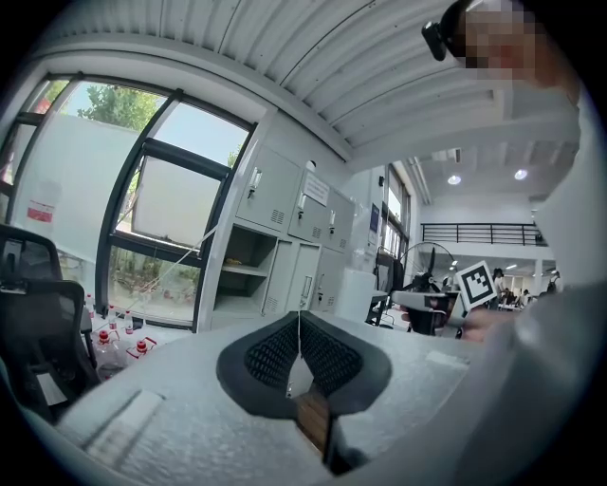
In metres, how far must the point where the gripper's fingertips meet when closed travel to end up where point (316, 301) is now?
0.89

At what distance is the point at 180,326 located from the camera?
95.3cm

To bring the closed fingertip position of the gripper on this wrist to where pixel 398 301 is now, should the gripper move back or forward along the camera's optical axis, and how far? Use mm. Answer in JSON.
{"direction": "forward", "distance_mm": 127}

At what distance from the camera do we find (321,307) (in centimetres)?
96.5

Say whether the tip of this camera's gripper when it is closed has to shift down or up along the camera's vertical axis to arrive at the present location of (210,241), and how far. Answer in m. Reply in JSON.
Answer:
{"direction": "up", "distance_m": 0.050}

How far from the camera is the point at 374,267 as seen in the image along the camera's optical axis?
96.80 inches

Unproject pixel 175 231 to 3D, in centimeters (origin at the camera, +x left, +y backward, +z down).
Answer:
(110.4, -101.1, -8.8)

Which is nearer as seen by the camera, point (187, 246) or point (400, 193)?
point (187, 246)

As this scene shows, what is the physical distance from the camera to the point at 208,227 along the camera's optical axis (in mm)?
1129

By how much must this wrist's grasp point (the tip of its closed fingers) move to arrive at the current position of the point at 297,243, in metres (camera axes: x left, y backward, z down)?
(0.032, -0.585, -0.042)

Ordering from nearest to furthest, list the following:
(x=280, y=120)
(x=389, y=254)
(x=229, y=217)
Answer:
(x=229, y=217) < (x=280, y=120) < (x=389, y=254)

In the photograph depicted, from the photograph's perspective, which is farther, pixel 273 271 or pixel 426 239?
pixel 426 239

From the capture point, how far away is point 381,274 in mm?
2379

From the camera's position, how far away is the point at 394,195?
407.0 cm

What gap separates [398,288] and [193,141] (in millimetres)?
3708

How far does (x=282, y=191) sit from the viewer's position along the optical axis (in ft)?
2.49

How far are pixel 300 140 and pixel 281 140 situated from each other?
25.2cm

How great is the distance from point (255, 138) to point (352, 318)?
1819 mm

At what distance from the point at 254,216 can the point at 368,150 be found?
5.825ft

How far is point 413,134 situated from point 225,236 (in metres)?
2.01

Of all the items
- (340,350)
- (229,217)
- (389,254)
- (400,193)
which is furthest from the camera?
(400,193)

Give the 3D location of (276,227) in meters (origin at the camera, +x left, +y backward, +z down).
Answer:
(0.137, -0.749, -0.074)

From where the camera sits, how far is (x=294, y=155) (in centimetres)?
133.3

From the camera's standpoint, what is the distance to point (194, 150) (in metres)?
1.03

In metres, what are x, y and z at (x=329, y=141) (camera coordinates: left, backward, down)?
(-0.337, -1.545, -1.228)

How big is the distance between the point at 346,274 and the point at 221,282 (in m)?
0.97

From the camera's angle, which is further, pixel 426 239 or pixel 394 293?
pixel 426 239
